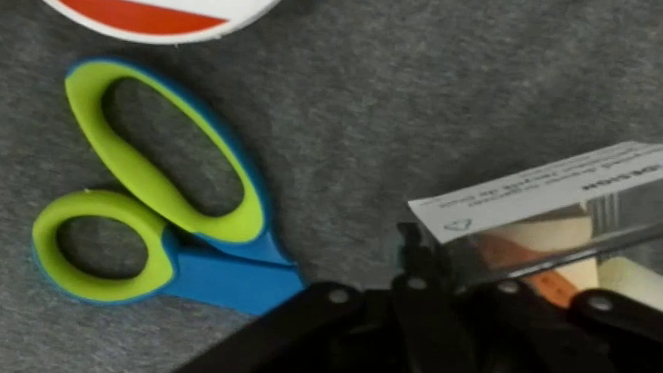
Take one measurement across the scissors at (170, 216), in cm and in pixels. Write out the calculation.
Physical size ~ 7.5 cm
Edge pixels: (165, 293), (179, 84)
Apparent size = sqrt((179 - 165)**2 + (293 - 84)**2) = 209 px
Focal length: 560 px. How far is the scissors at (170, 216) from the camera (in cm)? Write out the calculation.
Distance from the camera = focal length * physical size / apparent size = 560 * 7.5 / 209 = 20.1 cm
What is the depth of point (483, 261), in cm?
13.7
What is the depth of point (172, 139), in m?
0.195
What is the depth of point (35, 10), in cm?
18.1
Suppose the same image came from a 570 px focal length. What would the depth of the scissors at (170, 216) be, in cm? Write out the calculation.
Distance from the camera = focal length * physical size / apparent size = 570 * 7.5 / 209 = 20.5 cm
